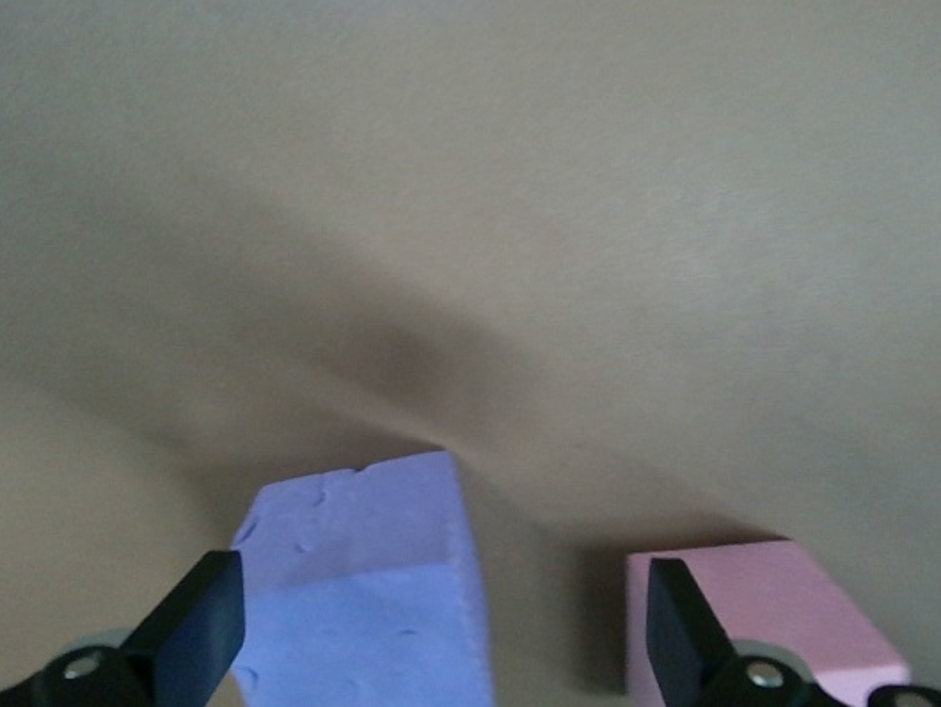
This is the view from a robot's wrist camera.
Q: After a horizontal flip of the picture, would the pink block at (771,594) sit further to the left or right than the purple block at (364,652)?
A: Left
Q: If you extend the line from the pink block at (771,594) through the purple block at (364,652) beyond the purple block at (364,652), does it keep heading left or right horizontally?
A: Left
